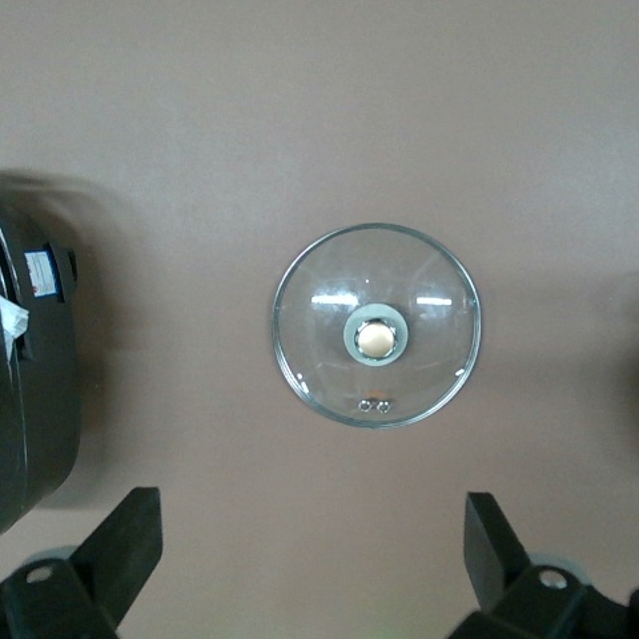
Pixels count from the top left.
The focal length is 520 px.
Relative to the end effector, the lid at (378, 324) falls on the right.
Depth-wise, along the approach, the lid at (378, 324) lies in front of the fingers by 40 cm.
